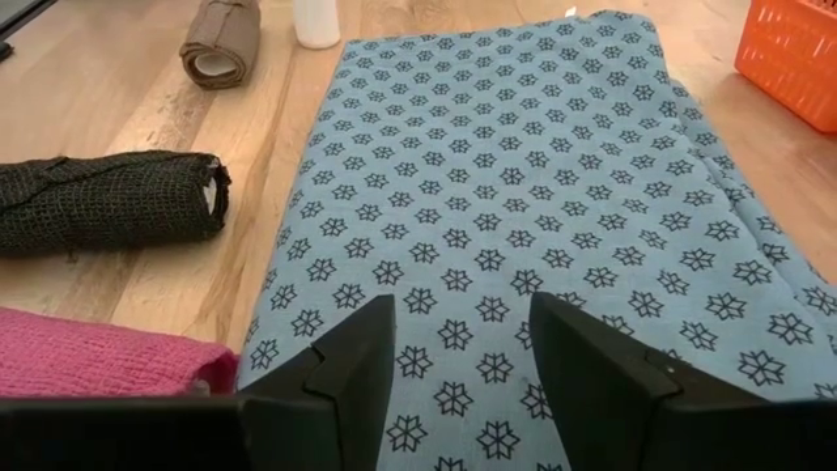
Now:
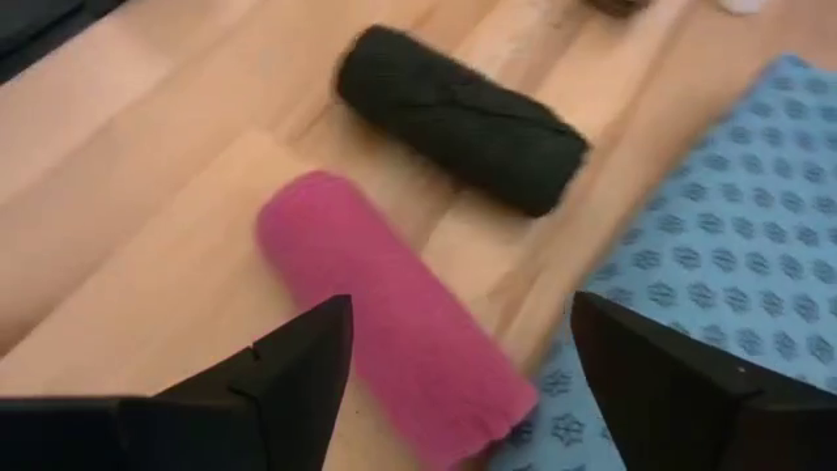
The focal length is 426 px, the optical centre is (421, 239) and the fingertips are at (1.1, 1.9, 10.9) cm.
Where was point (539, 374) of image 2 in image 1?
[246, 353]
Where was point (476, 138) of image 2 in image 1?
[89, 197]
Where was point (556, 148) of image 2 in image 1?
[170, 167]
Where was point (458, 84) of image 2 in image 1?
[45, 169]
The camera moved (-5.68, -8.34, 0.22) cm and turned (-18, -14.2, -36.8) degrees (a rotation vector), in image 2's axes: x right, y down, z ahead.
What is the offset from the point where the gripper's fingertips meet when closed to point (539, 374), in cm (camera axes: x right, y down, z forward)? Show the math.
In image 1: (246, 353)
Lens distortion: small
With the camera's turn undone = (246, 353) rotated by (18, 14.2, 36.8) degrees = (364, 135)
Shift in y = 135 − 374 = -239 px
Pixels from centre = 135 − 239 = -104 px
Depth = (focal length × move down − pixels from centre × move ahead) ÷ shift = (426 × (-8.34) − (-104) × 0.22) ÷ (-239) = (-3552.84 − (-22.88)) ÷ (-239) = -3529.96 ÷ (-239) = 14.8 cm
Right of the camera = (x − centre x) × depth ÷ focal length = (539 − 421) × 14.8 ÷ 426 = 4.1 cm
Down from the camera = (y − centre y) × depth ÷ focal length = (374 − 239) × 14.8 ÷ 426 = 4.7 cm
Offset = (right, down, depth) − fingertips = (4.1, 4.7, 14.8) − (1.1, 1.9, 10.9) = (3.0, 2.8, 3.9) cm
Is that point where the fingertips would close? no
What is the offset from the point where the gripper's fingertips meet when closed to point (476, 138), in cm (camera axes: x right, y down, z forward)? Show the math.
In image 1: (89, 197)
Lens distortion: small
With the camera's turn undone = (89, 197) rotated by (18, 14.2, 36.8) degrees = (323, -91)
Shift in y = -91 − 138 = -229 px
Pixels from centre = -91 − 239 = -330 px
Depth = (focal length × move down − pixels from centre × move ahead) ÷ shift = (426 × (-8.34) − (-330) × 0.22) ÷ (-229) = (-3552.84 − (-72.6)) ÷ (-229) = -3480.24 ÷ (-229) = 15.2 cm
Right of the camera = (x − centre x) × depth ÷ focal length = (476 − 421) × 15.2 ÷ 426 = 2.0 cm
Down from the camera = (y − centre y) × depth ÷ focal length = (138 − 239) × 15.2 ÷ 426 = -3.6 cm
Offset = (right, down, depth) − fingertips = (2.0, -3.6, 15.2) − (1.1, 1.9, 10.9) = (0.9, -5.5, 4.3) cm
Is that point where the fingertips would close? no
